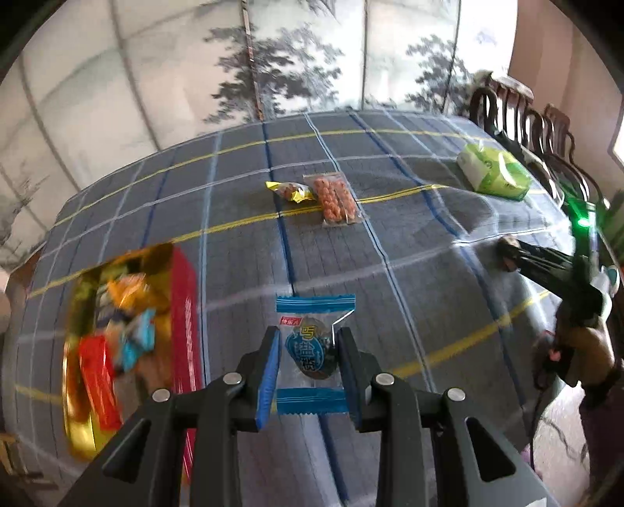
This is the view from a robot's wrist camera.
Query: How far off is the spot at pixel (188, 454) from whoever took this picture, in millimeters?
Result: About 121 millimetres.
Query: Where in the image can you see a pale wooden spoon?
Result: I don't see a pale wooden spoon.
Query: Where in the image do you see a plaid grey-blue tablecloth, and how far from the camera (in millimeters)?
Result: (410, 218), 294 millimetres
Query: Point to a red-and-gold toffee box, then give the depth in millimeters.
Result: (183, 312), 201 millimetres
